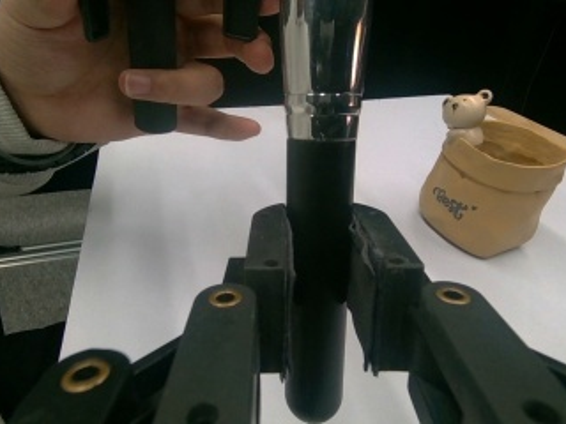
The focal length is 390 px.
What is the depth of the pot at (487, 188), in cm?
25.3
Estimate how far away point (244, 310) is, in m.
0.064
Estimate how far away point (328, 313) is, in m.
0.092
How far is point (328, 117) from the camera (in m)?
0.078
